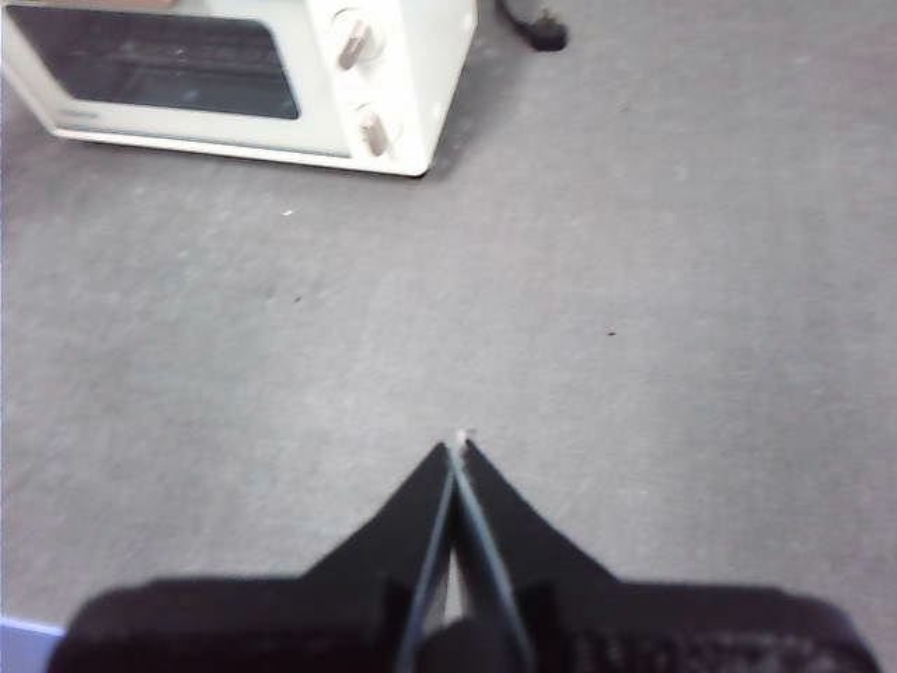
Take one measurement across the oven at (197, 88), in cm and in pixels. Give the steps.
True size ≈ 37.9 cm
Opposite edges: (13, 88), (456, 88)
Size in pixels = 456 − 13 = 443 px
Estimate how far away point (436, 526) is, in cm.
9.3
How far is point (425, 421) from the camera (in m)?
0.444
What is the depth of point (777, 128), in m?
0.564
